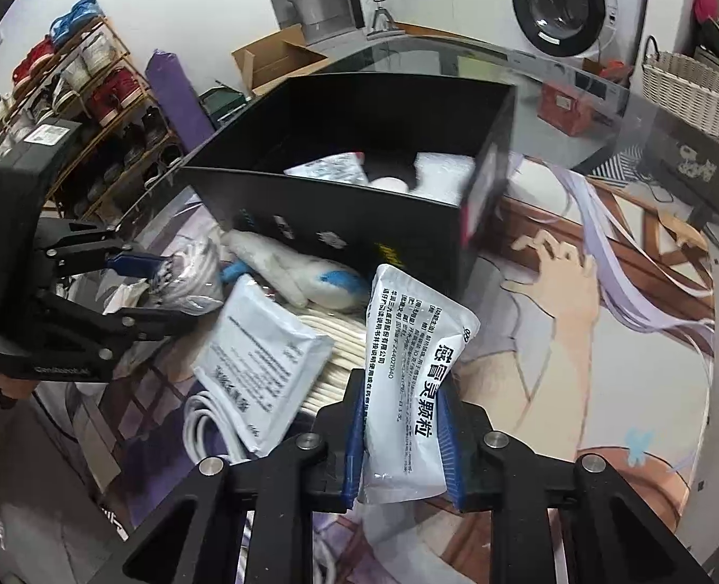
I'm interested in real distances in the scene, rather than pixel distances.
distance from pixel 653,237 to pixel 562,317 is roughly 4.2 inches
Relative to the camera, pixel 480,371 sits at a depth of 5.6 inches.
Relative to pixel 581,467, pixel 529,253 is further back by 4.5 inches.
Weighing pixel 435,76 against pixel 617,465 for camera distance, the nearer is pixel 617,465.
From where the picture was taken, pixel 653,237 is about 6.0 inches away.
From the lens, pixel 562,317 is about 5.7 inches away.
